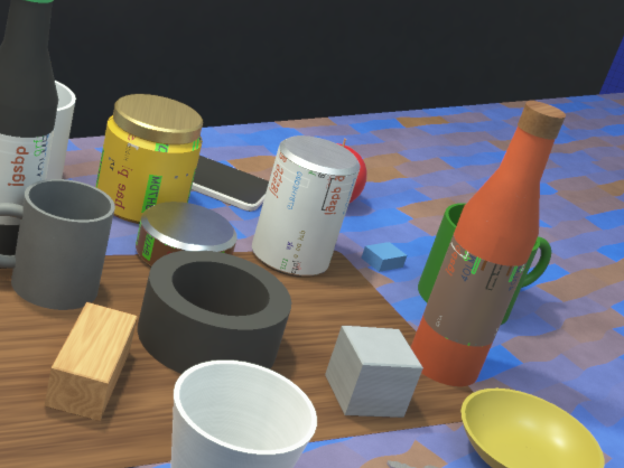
What's the depth of the block located at (383, 256) in this frame? 96.1 centimeters
From this vantage point, how far off is the bottle located at (12, 118)? 73.0 centimeters
Quick one: depth of the bowl located at (531, 440)? 77.3 centimeters
Is point (478, 9) out past 420 centimeters from the camera? Return a boolean. False
Which is farther out, point (406, 65) or the can located at (183, 231)? Point (406, 65)
In three-dimensional space, how far apart are the can located at (183, 231) and the bowl located at (531, 440)? 32.8 centimeters
Can you measure the bottle located at (12, 118) to point (478, 9)? 122.1 centimeters
In this photo, does point (343, 179) lie less than 100 centimeters from the point the shot was taken from? Return a boolean. True
